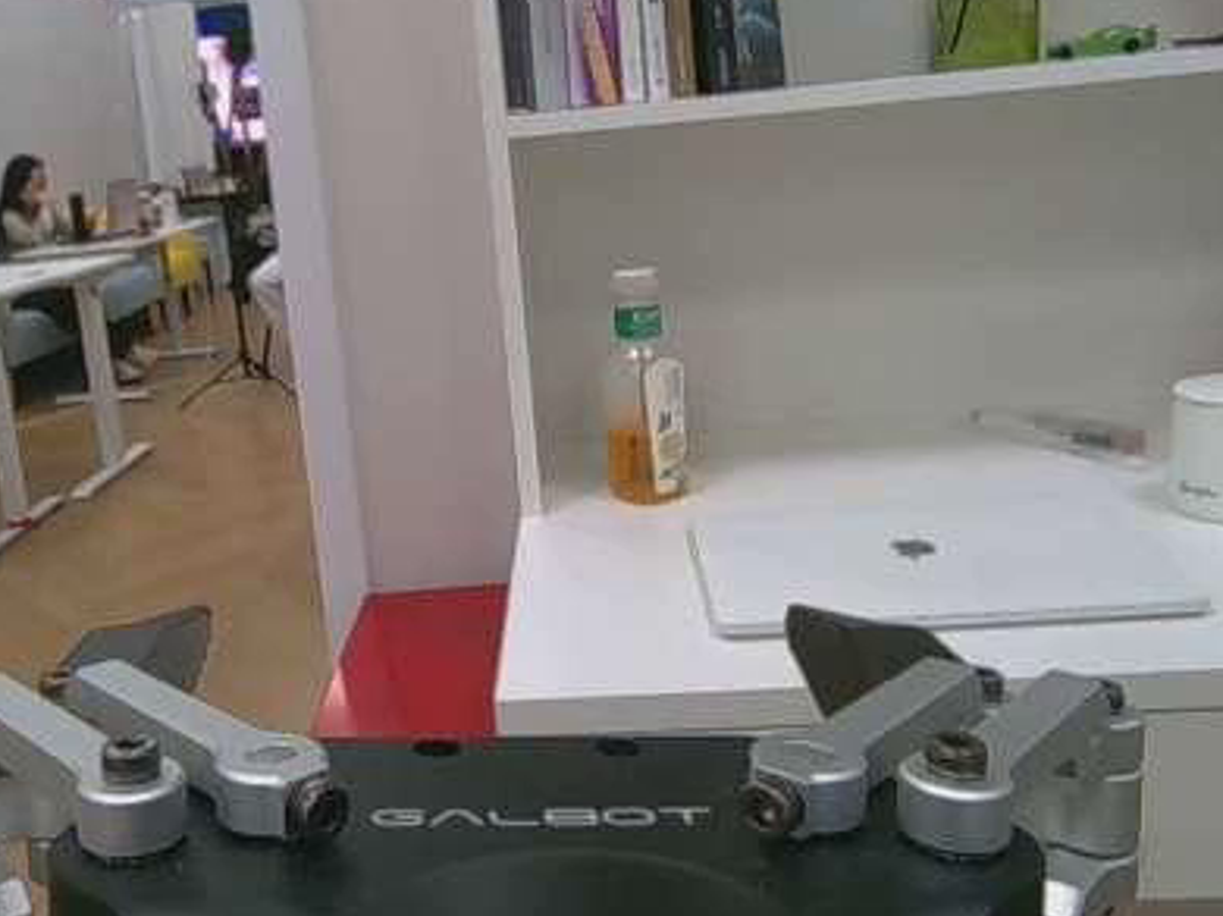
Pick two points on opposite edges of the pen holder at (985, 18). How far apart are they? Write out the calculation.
Actual span ≈ 9.3 cm
Edge pixels: (932, 18), (1039, 18)
Span in the image = 1039 - 932 = 107 px
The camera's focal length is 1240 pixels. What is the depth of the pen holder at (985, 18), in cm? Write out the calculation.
Distance = focal length × actual span / span in the image = 1240 × 9.3 / 107 = 107.8 cm
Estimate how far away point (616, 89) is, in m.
1.04
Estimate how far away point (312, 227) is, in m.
1.27
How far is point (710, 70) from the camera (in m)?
1.02
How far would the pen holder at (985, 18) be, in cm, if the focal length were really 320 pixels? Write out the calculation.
Distance = focal length × actual span / span in the image = 320 × 9.3 / 107 = 27.8 cm
